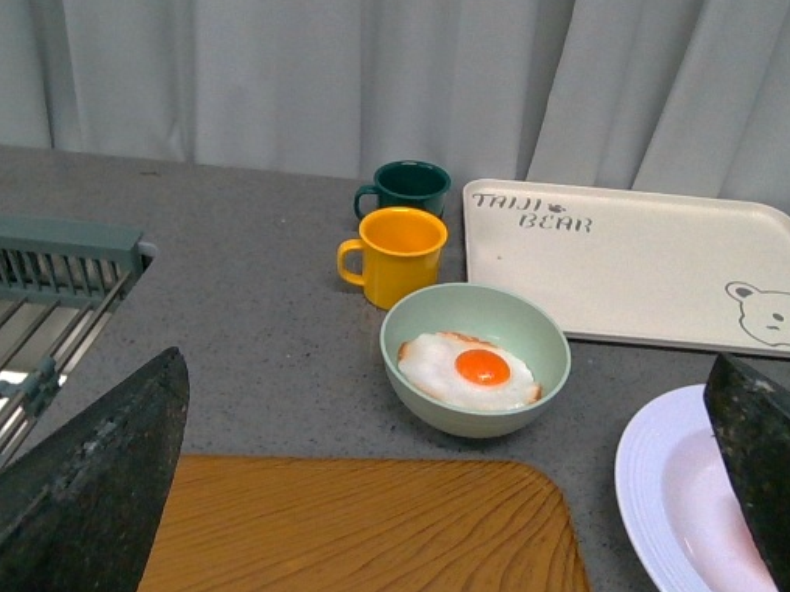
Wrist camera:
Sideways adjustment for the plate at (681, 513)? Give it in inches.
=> right by 6.9in
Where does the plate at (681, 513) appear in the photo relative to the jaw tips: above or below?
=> below
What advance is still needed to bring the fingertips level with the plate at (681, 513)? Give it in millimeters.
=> about 173mm
